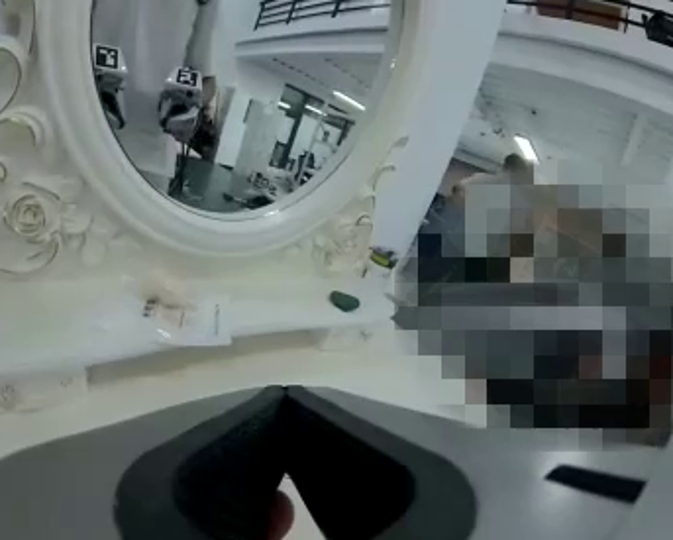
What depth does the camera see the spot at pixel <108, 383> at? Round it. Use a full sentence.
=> Seen from the camera, the spot at pixel <108, 383> lies at a depth of 0.29 metres.
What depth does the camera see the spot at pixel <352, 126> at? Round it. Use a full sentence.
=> Seen from the camera, the spot at pixel <352, 126> lies at a depth of 0.50 metres.
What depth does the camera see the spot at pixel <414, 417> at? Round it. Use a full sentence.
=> Seen from the camera, the spot at pixel <414, 417> lies at a depth of 0.08 metres.
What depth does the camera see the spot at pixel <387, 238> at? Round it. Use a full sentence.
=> Seen from the camera, the spot at pixel <387, 238> lies at a depth of 0.73 metres.
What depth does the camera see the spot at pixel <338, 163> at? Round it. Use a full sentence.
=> Seen from the camera, the spot at pixel <338, 163> lies at a depth of 0.51 metres.
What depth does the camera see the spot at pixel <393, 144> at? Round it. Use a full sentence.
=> Seen from the camera, the spot at pixel <393, 144> lies at a depth of 0.53 metres.
